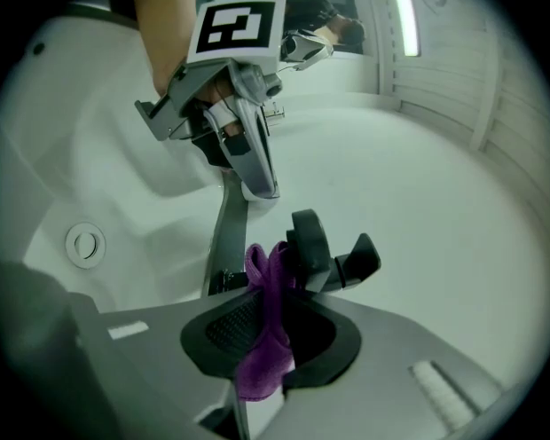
- Depth-wise, the black faucet at column 312, row 237 or pixel column 383, row 162: which comes first?
- The black faucet at column 312, row 237 is closest.
- Is pixel column 239, row 149 less than 200 millimetres from the camera? Return a boolean.
- True
- Looking at this photo, what's the depth of pixel column 180, row 196 (millimetres)?
- Close to 230 millimetres.
- Work out whether pixel column 222, row 223 or pixel column 283, row 210 is the more distant one.
- Pixel column 283, row 210, it's more distant.
- Does pixel column 155, row 199 lie beyond 400 millimetres of the camera? Return a boolean.
- False
- What depth would a depth sensor at the camera report for pixel column 163, row 204 (millimetres)?
- Roughly 205 millimetres from the viewpoint.
- How far do you reckon the black faucet at column 312, row 237 is from pixel column 180, row 196 (millimetres)?
- Estimated: 267 millimetres.
